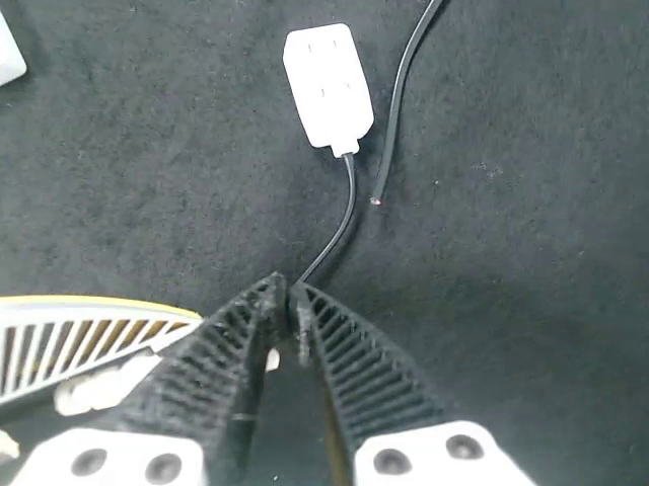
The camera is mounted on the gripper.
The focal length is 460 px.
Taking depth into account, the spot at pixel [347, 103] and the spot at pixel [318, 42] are 3 cm apart.
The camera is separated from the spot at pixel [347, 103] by 19 cm.
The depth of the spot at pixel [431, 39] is 21 cm.
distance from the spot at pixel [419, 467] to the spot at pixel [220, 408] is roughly 4 cm
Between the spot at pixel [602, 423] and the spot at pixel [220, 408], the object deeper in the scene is the spot at pixel [602, 423].
